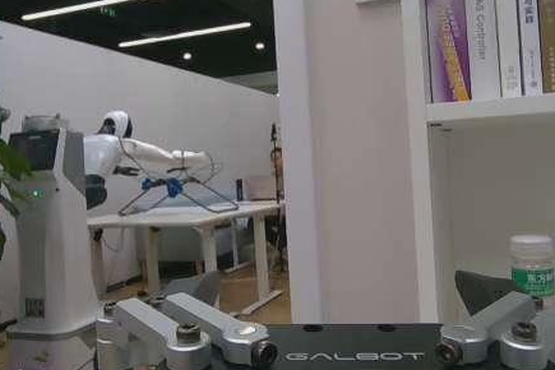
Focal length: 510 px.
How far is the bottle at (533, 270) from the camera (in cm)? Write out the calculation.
Real span: about 3.8 cm
Opposite edges: (511, 272), (552, 270)
Apparent span = sqrt((552 - 511)^2 + (272 - 270)^2) = 41 px
Depth = focal length * real span / apparent span = 510 * 3.8 / 41 = 47.3 cm
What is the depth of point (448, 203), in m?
0.707
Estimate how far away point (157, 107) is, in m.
4.856
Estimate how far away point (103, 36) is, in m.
7.347
